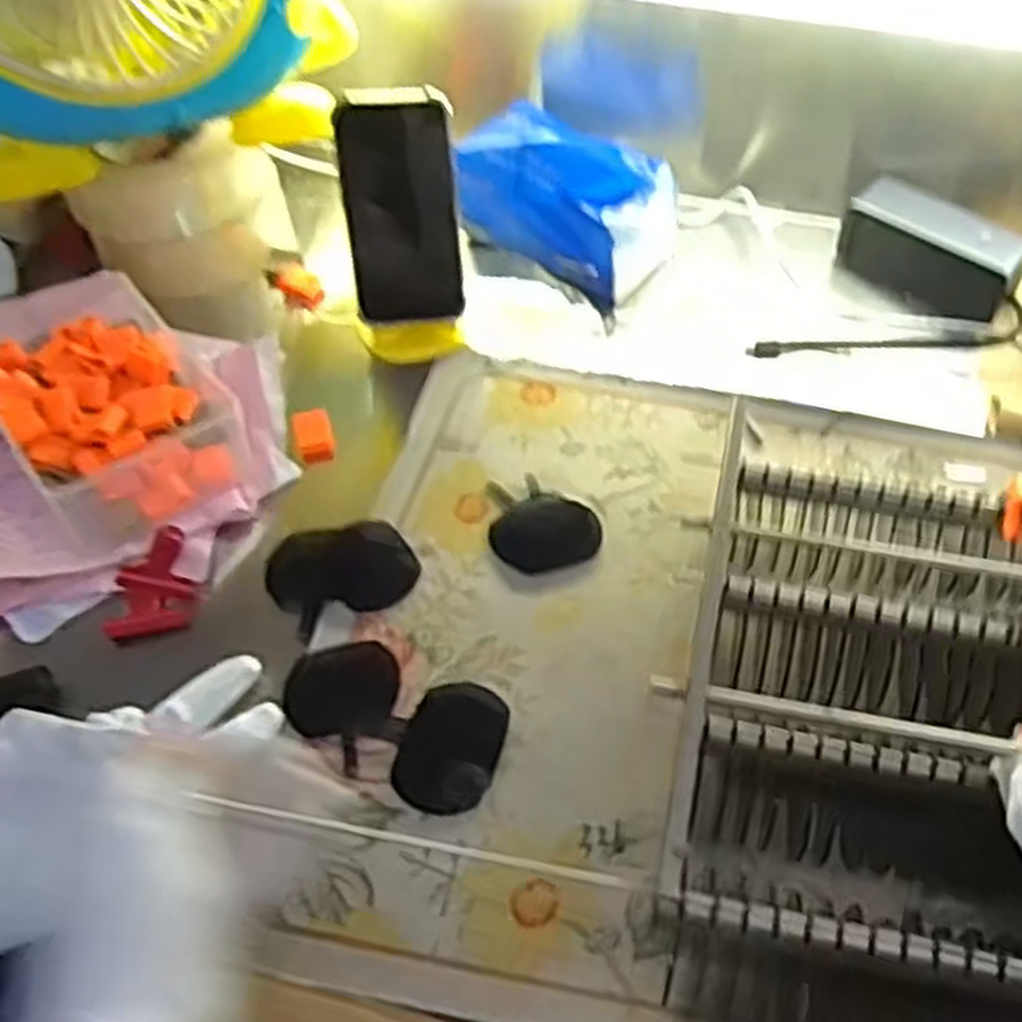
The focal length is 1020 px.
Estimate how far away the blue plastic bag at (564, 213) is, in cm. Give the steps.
Opposite edges: (462, 137), (663, 263)
Physical span across the view ≈ 17.4 cm
Span in the image = √((663 − 462)² + (263 − 137)²) = 237 px
Depth = focal length × physical span / span in the image = 1020 × 17.4 / 237 = 74.9 cm
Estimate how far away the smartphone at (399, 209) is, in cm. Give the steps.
Opposite edges: (388, 95), (410, 325)
Physical span across the view ≈ 15.2 cm
Span in the image = √((410 − 388)² + (325 − 95)²) = 231 px
Depth = focal length × physical span / span in the image = 1020 × 15.2 / 231 = 67.1 cm
